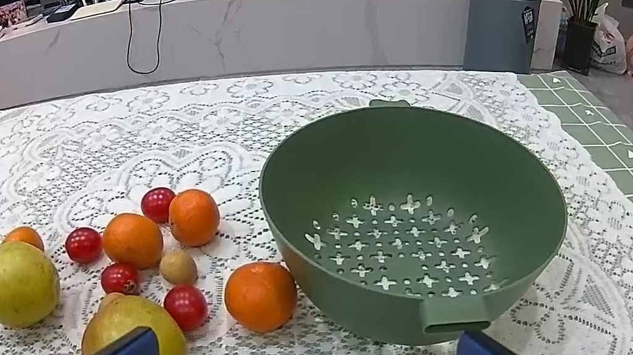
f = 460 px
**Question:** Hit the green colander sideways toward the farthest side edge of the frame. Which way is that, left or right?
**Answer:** left

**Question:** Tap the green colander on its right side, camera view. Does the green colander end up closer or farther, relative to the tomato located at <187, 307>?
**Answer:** closer

